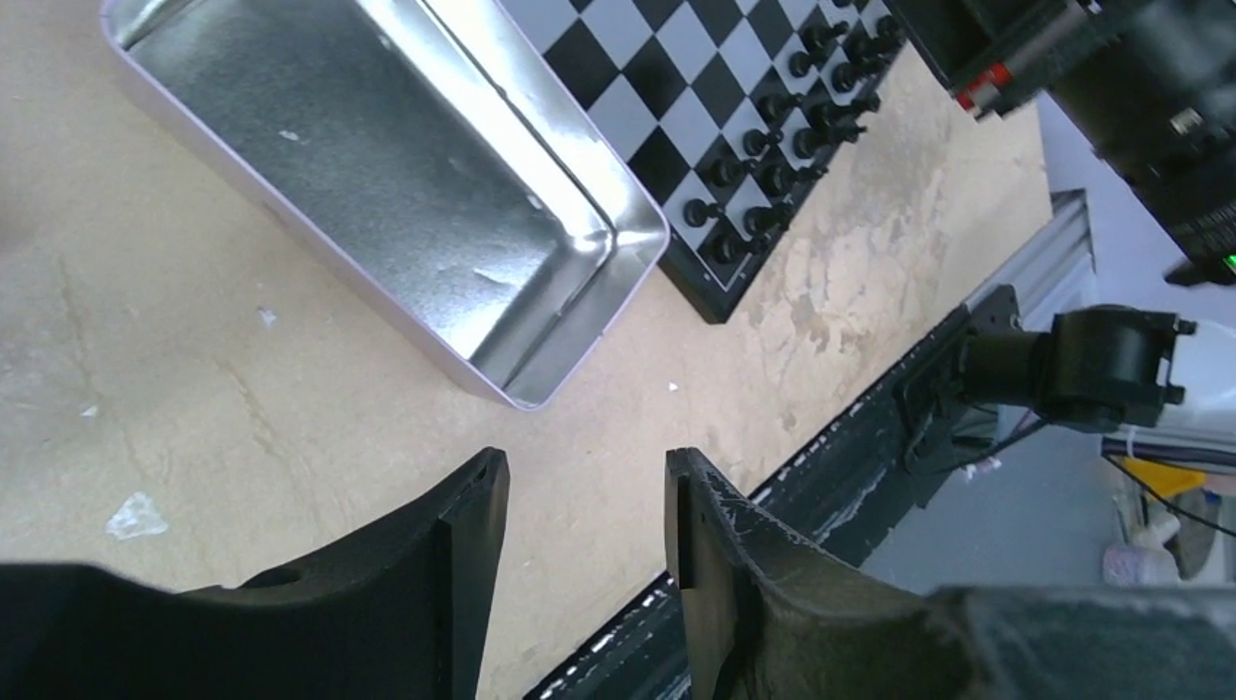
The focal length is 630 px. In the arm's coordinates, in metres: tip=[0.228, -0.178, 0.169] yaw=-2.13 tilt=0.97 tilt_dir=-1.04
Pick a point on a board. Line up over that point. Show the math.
Board: at (671, 66)
Where the gripper would land: (406, 407)
Gap right in the picture ≈ 0.129 m
Gap up in the picture ≈ 0.178 m
Picture right, in the arm's axes = (cos(yaw), sin(yaw)) = (cos(-2.13), sin(-2.13)) = (-0.531, -0.848)
Picture up, in the arm's axes = (-sin(yaw), cos(yaw)) = (0.848, -0.531)
Move = gap right · picture right + gap up · picture up = 0.129 · (-0.531, -0.848) + 0.178 · (0.848, -0.531) = (0.082, -0.204) m
Goal = tip + move = (0.228, -0.178) + (0.082, -0.204) = (0.310, -0.382) m
Length of the move = √(0.082² + (-0.204)²) = 0.220 m
Lined up to begin with (within 0.02 m)? 0.220 ≥ 0.02, so no
